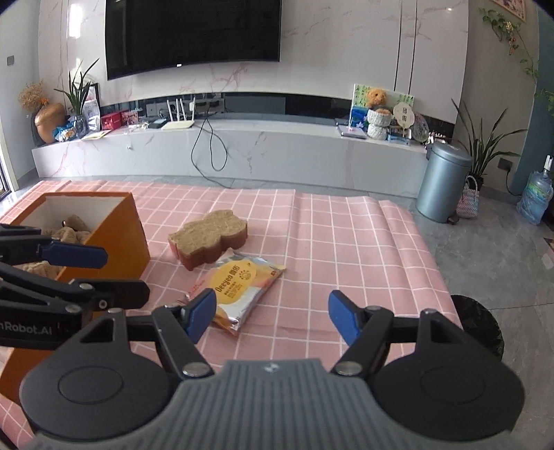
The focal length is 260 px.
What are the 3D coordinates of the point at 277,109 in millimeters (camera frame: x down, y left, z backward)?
(-782, -22, -1511)

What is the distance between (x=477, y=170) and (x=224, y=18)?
1.841 metres

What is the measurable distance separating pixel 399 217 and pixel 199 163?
4.256 ft

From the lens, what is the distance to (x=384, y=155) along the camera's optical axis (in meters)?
1.327

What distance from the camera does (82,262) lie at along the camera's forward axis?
0.527ft

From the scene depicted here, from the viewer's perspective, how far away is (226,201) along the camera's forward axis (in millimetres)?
522

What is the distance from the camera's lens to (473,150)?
137.7cm

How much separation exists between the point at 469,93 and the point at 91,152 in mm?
2730

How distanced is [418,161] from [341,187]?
50.0 cm

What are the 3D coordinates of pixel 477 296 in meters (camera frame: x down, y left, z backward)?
(0.267, -0.864, -0.819)

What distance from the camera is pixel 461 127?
1330mm

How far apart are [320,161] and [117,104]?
158.3 cm

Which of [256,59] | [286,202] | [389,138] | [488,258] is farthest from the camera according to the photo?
[389,138]

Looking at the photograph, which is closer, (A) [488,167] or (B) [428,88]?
(B) [428,88]

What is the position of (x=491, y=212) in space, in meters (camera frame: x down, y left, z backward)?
(-0.158, -1.595, -1.390)

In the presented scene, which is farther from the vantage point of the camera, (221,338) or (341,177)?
(341,177)

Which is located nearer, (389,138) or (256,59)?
(256,59)

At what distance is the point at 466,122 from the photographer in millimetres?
1292

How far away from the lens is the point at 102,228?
0.253m

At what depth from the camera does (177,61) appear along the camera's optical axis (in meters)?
1.258

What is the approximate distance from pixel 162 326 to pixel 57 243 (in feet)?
0.447

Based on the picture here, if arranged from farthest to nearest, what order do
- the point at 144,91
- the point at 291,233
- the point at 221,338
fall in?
the point at 144,91, the point at 291,233, the point at 221,338

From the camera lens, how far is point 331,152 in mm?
1368
